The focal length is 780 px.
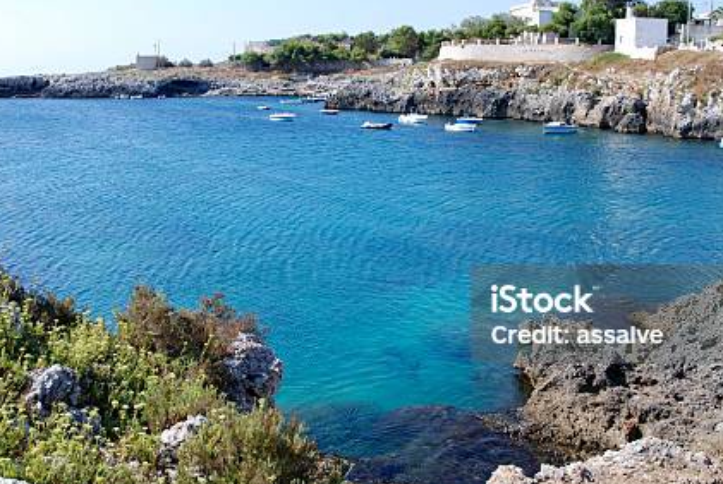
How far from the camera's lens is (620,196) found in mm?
52059

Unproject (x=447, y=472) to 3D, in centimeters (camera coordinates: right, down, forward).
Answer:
(192, 514, 1767)

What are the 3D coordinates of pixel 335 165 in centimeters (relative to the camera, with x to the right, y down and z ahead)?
(-223, -665, 6747)

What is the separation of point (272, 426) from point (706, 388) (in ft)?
45.8

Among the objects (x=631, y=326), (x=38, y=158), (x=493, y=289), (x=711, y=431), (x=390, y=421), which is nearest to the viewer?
(x=711, y=431)

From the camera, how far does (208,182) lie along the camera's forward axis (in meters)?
57.8

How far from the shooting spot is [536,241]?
39246mm

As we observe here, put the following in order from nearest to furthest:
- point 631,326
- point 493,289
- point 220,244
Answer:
point 631,326 < point 493,289 < point 220,244

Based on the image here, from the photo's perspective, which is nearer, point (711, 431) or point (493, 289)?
point (711, 431)

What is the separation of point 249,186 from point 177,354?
140 ft

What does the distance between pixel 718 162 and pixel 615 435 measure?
56833 millimetres

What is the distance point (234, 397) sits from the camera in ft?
46.1

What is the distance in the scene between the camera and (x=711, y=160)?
6936 centimetres

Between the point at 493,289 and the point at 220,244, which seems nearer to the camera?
the point at 493,289

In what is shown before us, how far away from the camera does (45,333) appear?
43.7 ft

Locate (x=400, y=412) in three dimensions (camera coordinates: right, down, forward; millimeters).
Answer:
(1070, 4594, 21299)

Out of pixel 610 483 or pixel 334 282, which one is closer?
pixel 610 483

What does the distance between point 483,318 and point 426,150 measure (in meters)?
52.0

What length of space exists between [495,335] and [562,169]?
1619 inches

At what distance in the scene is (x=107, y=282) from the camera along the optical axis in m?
30.9

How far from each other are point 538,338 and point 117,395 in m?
16.3

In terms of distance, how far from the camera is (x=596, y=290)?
101 feet

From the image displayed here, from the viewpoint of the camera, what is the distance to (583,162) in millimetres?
68782
